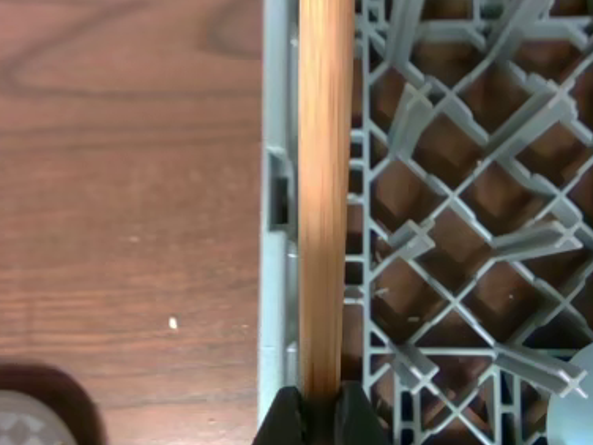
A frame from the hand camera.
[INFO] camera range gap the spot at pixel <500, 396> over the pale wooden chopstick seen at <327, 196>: 6.8 inches
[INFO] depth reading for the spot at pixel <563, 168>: 10.6 inches
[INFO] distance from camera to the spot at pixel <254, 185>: 11.4 inches
